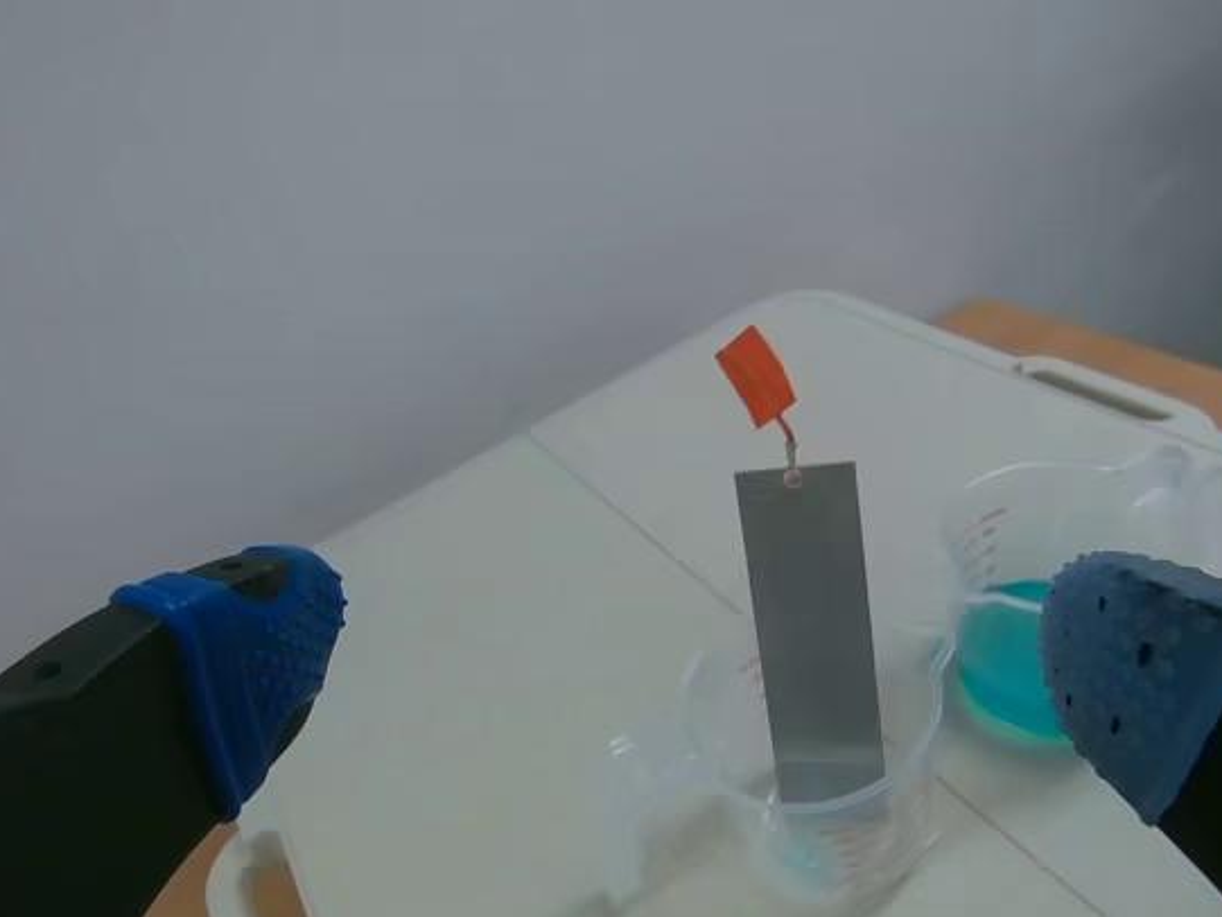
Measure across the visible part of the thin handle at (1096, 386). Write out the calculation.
Physical size ≈ 12.4 cm
Edge pixels: (1022, 359), (1213, 430)
Size in pixels = √((1213 − 1022)² + (430 − 359)²) = 204 px
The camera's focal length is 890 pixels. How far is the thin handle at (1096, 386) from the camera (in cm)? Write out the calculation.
Distance = focal length × physical size / size in pixels = 890 × 12.4 / 204 = 54.1 cm
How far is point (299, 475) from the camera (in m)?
0.741
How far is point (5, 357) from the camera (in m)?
0.594
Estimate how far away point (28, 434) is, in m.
0.621
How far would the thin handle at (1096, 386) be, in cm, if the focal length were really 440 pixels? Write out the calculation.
Distance = focal length × physical size / size in pixels = 440 × 12.4 / 204 = 26.7 cm
